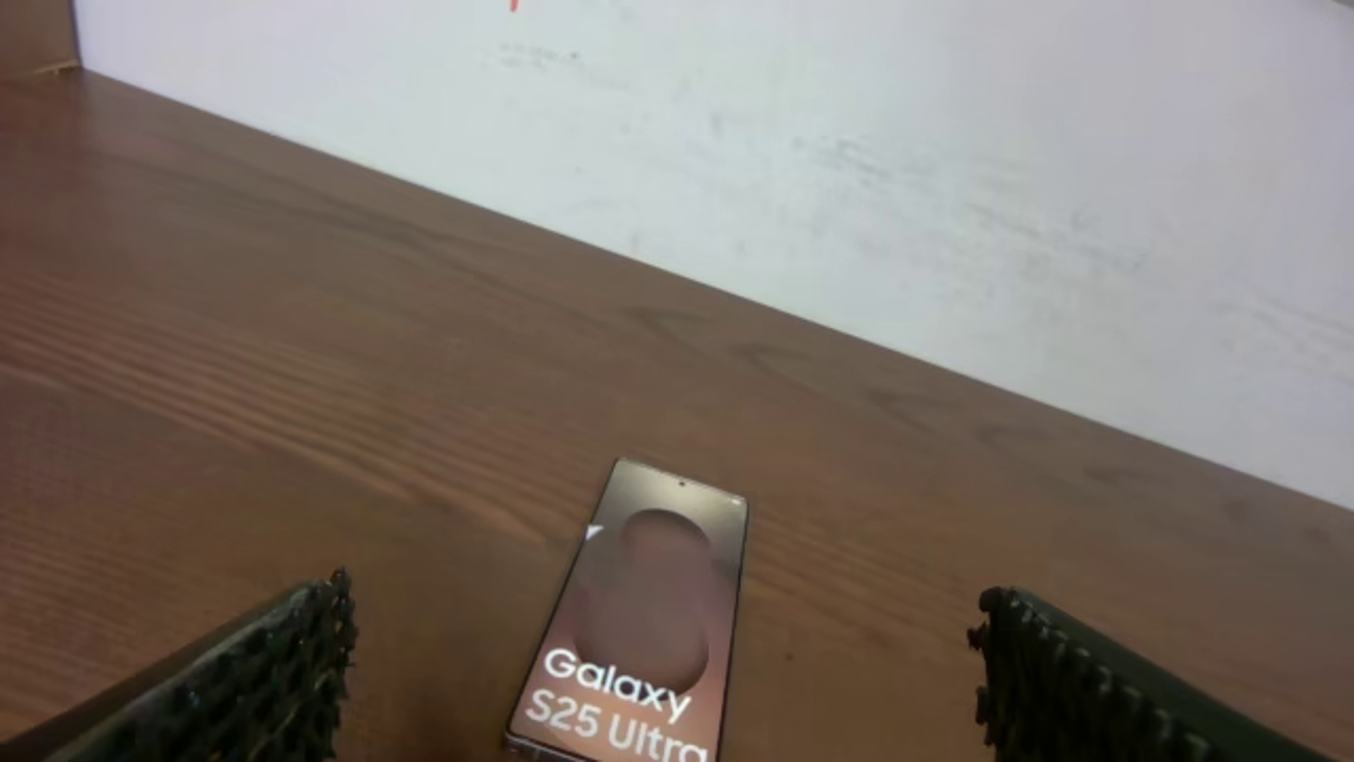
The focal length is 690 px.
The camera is 242 millimetres above the table.
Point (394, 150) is 22 millimetres above the table.
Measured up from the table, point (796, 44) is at 206 millimetres.
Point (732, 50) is 187 millimetres above the table.
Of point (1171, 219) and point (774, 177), point (1171, 219) is higher.
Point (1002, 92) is 227 millimetres above the table.
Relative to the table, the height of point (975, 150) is 182 millimetres.
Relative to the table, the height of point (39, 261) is 0 millimetres.
